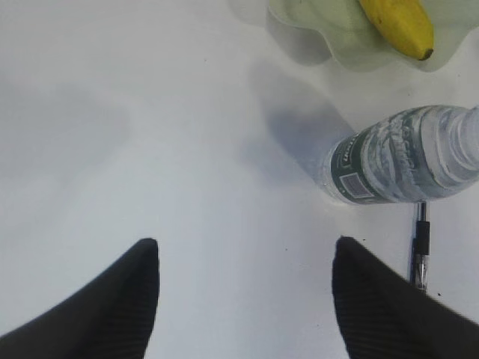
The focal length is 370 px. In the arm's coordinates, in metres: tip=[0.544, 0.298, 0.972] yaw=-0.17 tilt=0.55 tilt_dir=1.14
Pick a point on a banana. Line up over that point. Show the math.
Banana: pixel (400, 25)
Going straight down, the gripper lands at: (205, 242)
Offset right in the image ≈ 0.155 m
Offset up in the image ≈ 0.181 m
Image right, in the arm's axes = (cos(yaw), sin(yaw)) = (cos(-0.17), sin(-0.17)) = (0.986, -0.169)
Image up, in the arm's axes = (-sin(yaw), cos(yaw)) = (0.169, 0.986)
Move = offset right · image right + offset up · image up = 0.155 · (0.986, -0.169) + 0.181 · (0.169, 0.986) = (0.183, 0.152) m
Target = tip + move = (0.544, 0.298) + (0.183, 0.152) = (0.727, 0.450) m
Length of the move = √(0.183² + 0.152²) = 0.238 m
Already lined up (within 0.02 m)? 0.238 ≥ 0.02, so no
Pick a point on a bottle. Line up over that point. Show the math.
Bottle: pixel (404, 165)
Going straight down, the gripper lands at: (205, 242)
Offset right in the image ≈ 0.107 m
Offset up in the image ≈ 0.050 m
Image right, in the arm's axes = (cos(yaw), sin(yaw)) = (cos(-0.17), sin(-0.17)) = (0.986, -0.169)
Image up, in the arm's axes = (-sin(yaw), cos(yaw)) = (0.169, 0.986)
Move = offset right · image right + offset up · image up = 0.107 · (0.986, -0.169) + 0.050 · (0.169, 0.986) = (0.114, 0.031) m
Target = tip + move = (0.544, 0.298) + (0.114, 0.031) = (0.658, 0.329) m
Length of the move = √(0.114² + 0.031²) = 0.118 m
Already lined up (within 0.02 m)? 0.118 ≥ 0.02, so no
